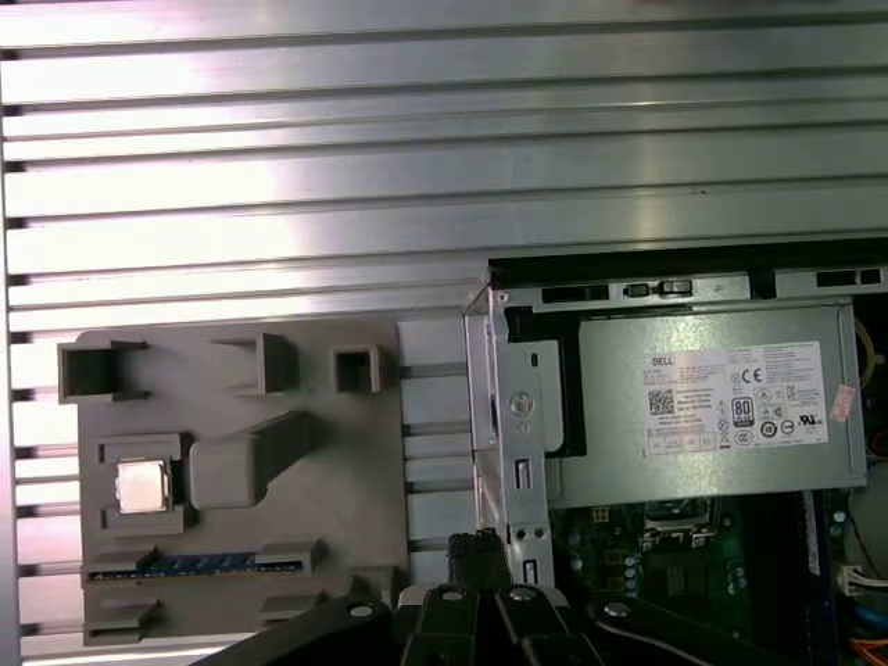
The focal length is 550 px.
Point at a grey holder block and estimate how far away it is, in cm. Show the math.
Location: (232, 468)
Endpoints: (241, 430), (263, 497)
Apparent size = √((263 - 241)² + (497 - 430)²) = 71 px
Actual size ≈ 3.2 cm
Distance = focal length × actual size / apparent size = 550 × 3.2 / 71 = 24.8 cm
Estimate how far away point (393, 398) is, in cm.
37.7
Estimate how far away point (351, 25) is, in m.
0.391
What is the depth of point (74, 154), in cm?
38.5
